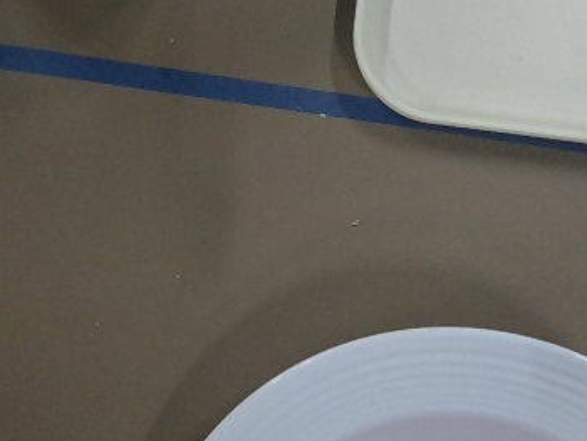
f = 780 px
Q1. Guess how far the surface at 86,378 is from the lens. Round it. Tell me briefly.
A1. Maybe 30 cm.

Q2. For this image, determine the depth of the surface at 314,284. Round it. Tell me briefly.
A2. Around 31 cm.

Q3. distance camera the surface at 126,347
Round it. Tell me briefly.
A3. Maybe 31 cm.

Q4. The surface at 440,51 is less than 60 cm from camera, true? Return a boolean.
A4. True

Q5. In this photo, does the surface at 453,22 lie less than 10 cm from the point the shot was taken from? Return a boolean.
A5. False

Q6. What's the camera depth reading for the surface at 361,304? Round it. Answer in a sentence.
A6. It's 31 cm away.

